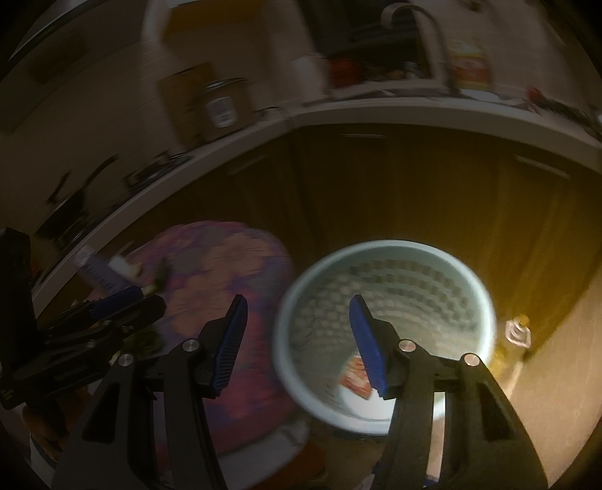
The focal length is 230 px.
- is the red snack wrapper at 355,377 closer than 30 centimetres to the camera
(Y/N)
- N
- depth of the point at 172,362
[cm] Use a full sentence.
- Relative to the camera, the point at 172,362 sits at a depth of 6.5 centimetres.
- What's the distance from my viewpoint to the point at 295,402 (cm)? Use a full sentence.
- The range from the camera to the point at 295,402 is 21.7 centimetres.
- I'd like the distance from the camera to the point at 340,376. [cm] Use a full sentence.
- The camera is separated from the point at 340,376 by 41.2 centimetres.
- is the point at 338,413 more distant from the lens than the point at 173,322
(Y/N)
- N
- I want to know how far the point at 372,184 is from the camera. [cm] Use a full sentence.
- The z-distance from the camera to the point at 372,184 is 70.3 centimetres.
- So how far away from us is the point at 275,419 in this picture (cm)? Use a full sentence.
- The distance from the camera to the point at 275,419 is 17.4 centimetres.
